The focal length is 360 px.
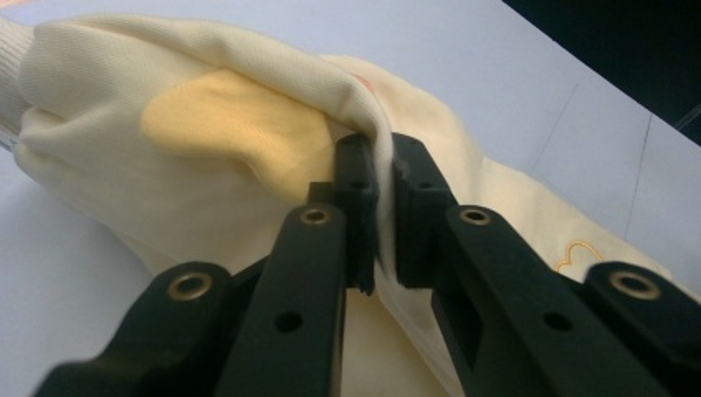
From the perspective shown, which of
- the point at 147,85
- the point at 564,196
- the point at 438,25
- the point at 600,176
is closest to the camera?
the point at 147,85

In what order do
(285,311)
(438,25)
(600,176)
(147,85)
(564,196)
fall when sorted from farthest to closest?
1. (438,25)
2. (600,176)
3. (564,196)
4. (147,85)
5. (285,311)

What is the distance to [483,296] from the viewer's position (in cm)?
6.2

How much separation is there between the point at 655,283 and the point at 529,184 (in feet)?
0.706

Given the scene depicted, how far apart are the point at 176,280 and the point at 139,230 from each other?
0.273ft

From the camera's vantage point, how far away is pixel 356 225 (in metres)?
0.091

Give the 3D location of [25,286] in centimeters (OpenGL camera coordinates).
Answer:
(-12.7, -3.5, -14.0)

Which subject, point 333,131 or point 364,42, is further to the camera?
point 364,42

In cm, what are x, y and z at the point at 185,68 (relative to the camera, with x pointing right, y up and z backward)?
(-5.4, 4.3, -11.7)

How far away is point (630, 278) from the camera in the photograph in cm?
6.5

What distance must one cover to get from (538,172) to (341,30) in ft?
0.658

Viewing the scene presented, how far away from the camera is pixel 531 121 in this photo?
32.6cm

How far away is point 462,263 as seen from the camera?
72 millimetres

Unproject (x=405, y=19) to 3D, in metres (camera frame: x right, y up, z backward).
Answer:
(0.055, 0.172, -0.343)

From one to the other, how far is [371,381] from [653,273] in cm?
13.3

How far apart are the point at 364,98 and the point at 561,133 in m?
0.298

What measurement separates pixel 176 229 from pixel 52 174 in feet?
0.150

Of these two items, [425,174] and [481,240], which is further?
[425,174]

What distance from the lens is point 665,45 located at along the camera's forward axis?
27.02 inches

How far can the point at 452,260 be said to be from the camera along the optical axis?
7.7 centimetres

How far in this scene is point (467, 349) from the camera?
74mm

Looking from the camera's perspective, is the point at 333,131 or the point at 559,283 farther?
the point at 333,131

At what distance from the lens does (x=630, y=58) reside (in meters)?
0.722
